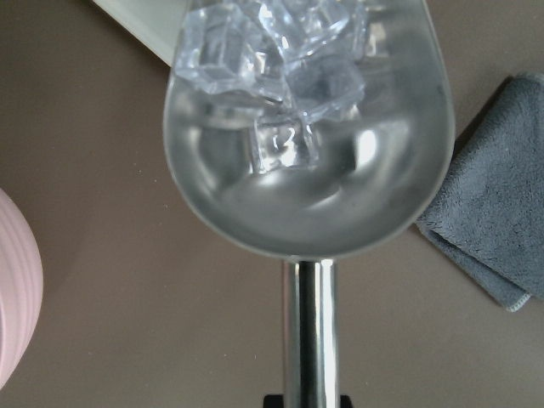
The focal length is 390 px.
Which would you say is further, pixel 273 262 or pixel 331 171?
pixel 273 262

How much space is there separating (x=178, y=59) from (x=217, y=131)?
30 millimetres

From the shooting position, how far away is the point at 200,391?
0.308m

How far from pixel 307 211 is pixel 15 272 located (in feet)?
0.585

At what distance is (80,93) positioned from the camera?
0.274 meters

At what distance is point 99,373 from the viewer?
309 mm

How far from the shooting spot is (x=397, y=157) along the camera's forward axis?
14.5 centimetres

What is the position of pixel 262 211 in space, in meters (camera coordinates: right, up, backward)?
(-0.004, -0.003, -0.135)

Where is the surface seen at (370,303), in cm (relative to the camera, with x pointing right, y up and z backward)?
(7.2, -7.4, -29.0)

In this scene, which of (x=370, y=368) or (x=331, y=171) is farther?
(x=370, y=368)

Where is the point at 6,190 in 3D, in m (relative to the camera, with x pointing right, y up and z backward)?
(-0.196, 0.009, -0.288)

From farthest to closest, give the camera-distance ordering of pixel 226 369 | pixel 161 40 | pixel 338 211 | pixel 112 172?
pixel 226 369, pixel 112 172, pixel 161 40, pixel 338 211

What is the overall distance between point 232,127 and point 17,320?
0.174 meters

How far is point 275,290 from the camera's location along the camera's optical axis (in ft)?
0.955

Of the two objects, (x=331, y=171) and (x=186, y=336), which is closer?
(x=331, y=171)

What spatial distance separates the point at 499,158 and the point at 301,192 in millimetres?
191

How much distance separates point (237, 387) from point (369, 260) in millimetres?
142

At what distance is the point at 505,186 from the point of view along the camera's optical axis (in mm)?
266

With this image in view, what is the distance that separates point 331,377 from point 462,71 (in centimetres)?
23.5

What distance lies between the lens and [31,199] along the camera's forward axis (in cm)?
28.8

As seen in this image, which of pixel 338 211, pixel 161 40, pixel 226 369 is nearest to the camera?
pixel 338 211

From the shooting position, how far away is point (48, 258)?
0.295 meters

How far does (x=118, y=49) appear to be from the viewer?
269 mm
